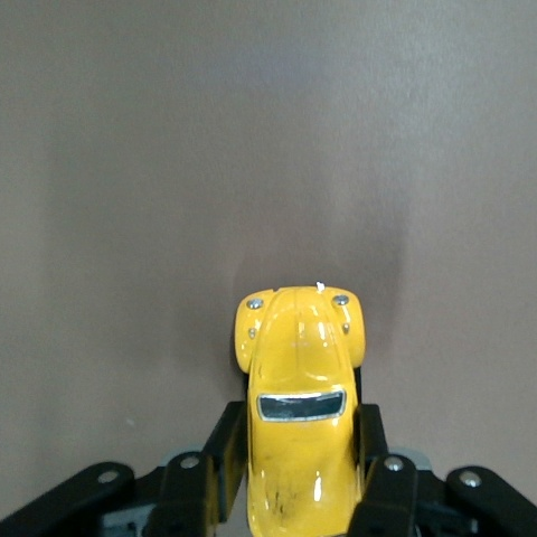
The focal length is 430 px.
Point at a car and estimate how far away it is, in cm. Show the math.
Position in the image: (299, 415)
Endpoints: (247, 410), (356, 410)
Apparent span = 356 - 247 = 109 px
Actual span ≈ 3.6 cm
Distance = focal length · actual span / apparent span = 430 · 3.6 / 109 = 14.2 cm
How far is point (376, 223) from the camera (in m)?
0.17
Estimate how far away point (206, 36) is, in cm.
16.3
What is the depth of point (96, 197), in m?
0.16
